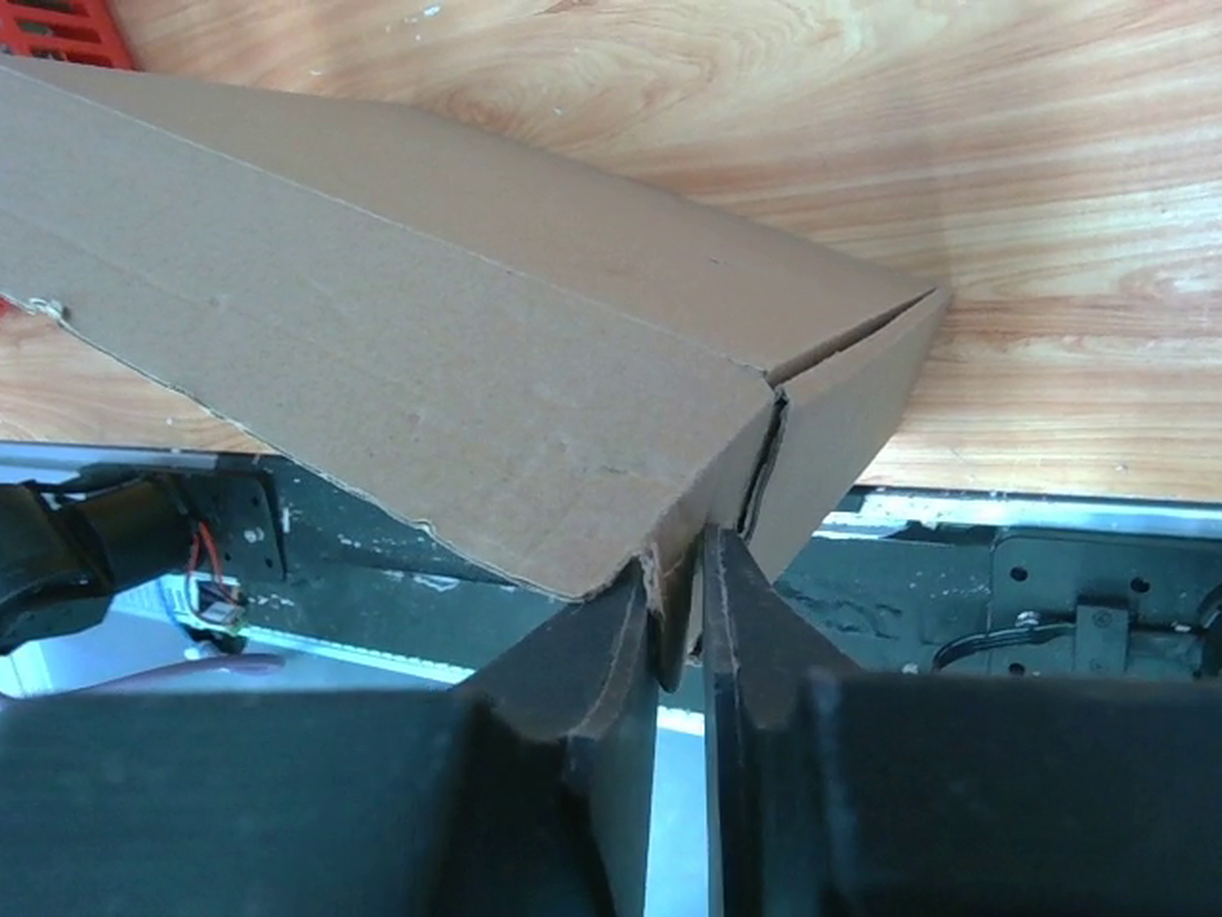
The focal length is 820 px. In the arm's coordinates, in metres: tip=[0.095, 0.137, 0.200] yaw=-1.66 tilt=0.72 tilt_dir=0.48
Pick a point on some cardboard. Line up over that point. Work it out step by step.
Cardboard: pixel (568, 362)
Where the gripper would land: (888, 371)
Error right in the picture ≈ -0.019 m
Error up in the picture ≈ 0.032 m
Picture right, in the arm's axes = (cos(yaw), sin(yaw)) = (cos(-1.66), sin(-1.66)) = (-0.089, -0.996)
Picture up, in the arm's axes = (-sin(yaw), cos(yaw)) = (0.996, -0.089)
Move = error right × picture right + error up × picture up = -0.019 × (-0.089, -0.996) + 0.032 × (0.996, -0.089) = (0.034, 0.016) m
Goal = tip + move = (0.095, 0.137) + (0.034, 0.016) = (0.129, 0.153) m
Distance to move = √(0.034² + 0.016²) = 0.038 m
Lined up before the move (within 0.02 m)? 0.038 ≥ 0.02, so no
